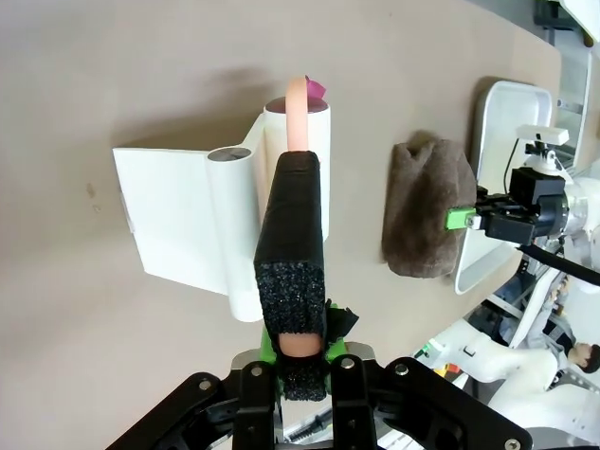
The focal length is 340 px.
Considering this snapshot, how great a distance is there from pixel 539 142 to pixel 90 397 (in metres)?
0.57

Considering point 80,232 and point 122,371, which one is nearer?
point 80,232

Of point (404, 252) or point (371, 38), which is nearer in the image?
point (371, 38)

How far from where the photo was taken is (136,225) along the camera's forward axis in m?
0.23

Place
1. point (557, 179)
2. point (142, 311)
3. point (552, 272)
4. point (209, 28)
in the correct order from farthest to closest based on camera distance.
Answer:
1. point (552, 272)
2. point (557, 179)
3. point (142, 311)
4. point (209, 28)

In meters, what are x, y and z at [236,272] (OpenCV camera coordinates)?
(-0.036, 0.027, 0.192)

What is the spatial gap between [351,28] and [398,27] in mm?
63

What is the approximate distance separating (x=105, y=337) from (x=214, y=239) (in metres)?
0.15

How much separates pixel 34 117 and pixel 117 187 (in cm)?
7.9

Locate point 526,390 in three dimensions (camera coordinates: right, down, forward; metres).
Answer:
(0.554, 0.398, 0.636)

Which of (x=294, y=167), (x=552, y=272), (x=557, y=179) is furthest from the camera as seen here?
(x=552, y=272)

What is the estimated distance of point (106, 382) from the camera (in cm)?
26.5

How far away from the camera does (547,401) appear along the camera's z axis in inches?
24.00

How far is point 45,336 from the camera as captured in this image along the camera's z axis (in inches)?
8.52

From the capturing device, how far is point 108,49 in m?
0.18

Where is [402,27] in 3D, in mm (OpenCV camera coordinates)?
(102, -202, 297)

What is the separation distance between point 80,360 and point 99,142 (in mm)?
189

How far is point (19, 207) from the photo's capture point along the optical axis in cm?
17.8

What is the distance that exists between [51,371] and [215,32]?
0.31m

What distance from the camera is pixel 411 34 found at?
30.7cm

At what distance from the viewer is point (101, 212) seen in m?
0.22

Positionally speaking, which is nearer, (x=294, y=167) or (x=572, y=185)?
(x=294, y=167)

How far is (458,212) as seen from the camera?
0.35m
